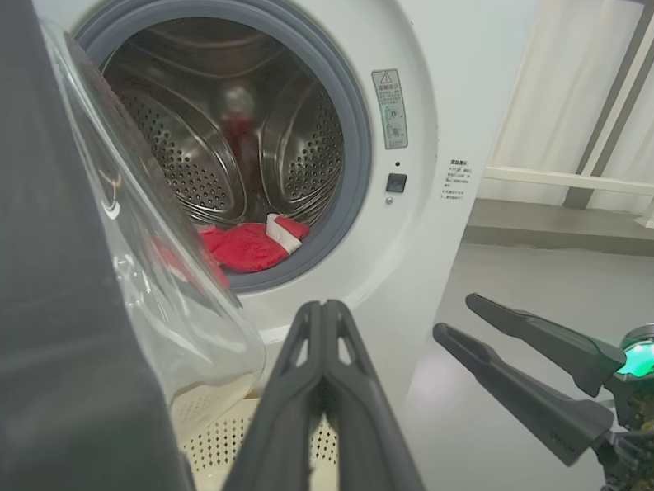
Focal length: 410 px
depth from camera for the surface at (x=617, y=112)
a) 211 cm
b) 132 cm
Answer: b
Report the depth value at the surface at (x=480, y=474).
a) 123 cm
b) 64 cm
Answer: b
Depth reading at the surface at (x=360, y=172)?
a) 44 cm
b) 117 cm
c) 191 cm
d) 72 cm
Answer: a
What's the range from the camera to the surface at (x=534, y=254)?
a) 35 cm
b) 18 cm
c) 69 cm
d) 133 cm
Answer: d
